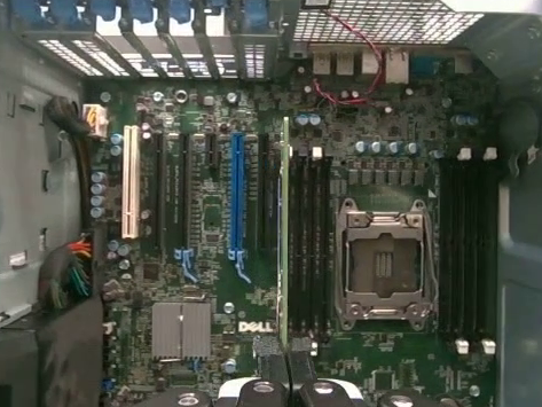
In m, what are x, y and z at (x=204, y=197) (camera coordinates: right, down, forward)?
(-0.052, -0.005, 0.355)

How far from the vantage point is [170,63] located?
1.005 ft

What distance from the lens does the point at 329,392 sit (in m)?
0.112

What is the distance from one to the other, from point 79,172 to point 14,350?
0.154 meters

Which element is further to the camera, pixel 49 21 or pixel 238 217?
pixel 238 217

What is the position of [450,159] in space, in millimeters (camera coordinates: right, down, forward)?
(141, -34, 355)

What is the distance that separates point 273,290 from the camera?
35.8 centimetres

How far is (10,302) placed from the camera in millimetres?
256

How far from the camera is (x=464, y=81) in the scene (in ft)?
1.175

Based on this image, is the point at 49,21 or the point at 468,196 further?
the point at 468,196

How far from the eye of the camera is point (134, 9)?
0.231 m

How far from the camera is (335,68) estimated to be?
34.8 centimetres

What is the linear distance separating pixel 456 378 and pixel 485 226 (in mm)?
123

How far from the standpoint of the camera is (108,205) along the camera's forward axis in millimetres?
352

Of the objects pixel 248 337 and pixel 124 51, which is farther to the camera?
pixel 248 337

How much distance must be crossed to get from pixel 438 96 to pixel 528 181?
3.65 inches

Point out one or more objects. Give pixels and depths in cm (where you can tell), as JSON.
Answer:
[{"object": "processor socket", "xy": [386, 265], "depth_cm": 35.7}, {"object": "ram", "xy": [285, 236]}]

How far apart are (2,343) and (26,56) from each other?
0.163 metres
